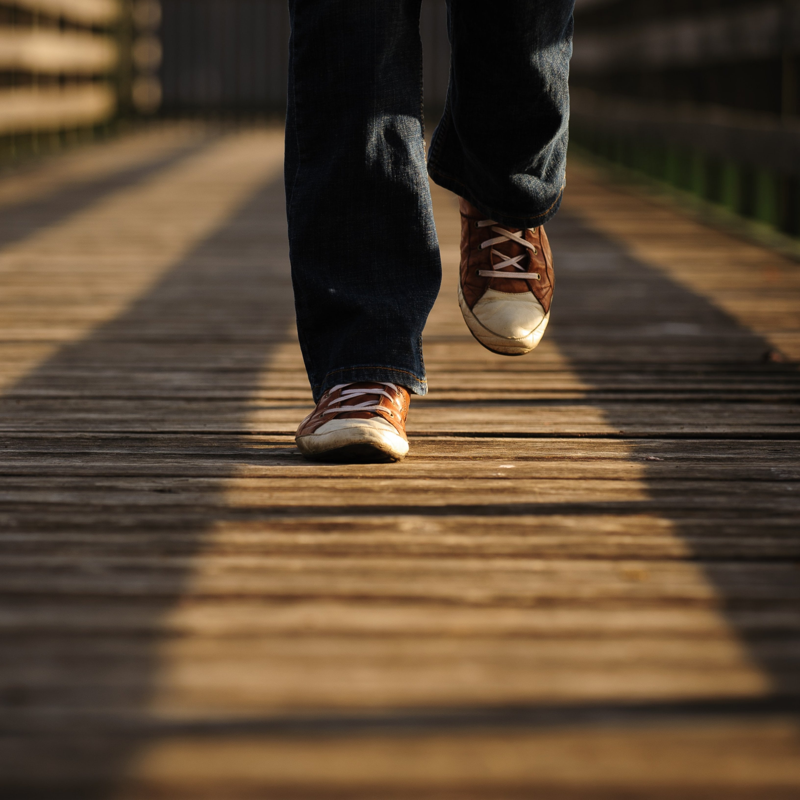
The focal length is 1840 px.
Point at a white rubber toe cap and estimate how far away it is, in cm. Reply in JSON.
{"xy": [354, 439], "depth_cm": 176.4}
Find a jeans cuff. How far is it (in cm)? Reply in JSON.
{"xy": [489, 211], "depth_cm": 197.3}
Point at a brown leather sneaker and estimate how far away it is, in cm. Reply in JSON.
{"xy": [503, 282], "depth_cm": 196.3}
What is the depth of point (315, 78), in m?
1.857
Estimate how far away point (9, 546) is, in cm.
153.7
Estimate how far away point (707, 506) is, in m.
1.635
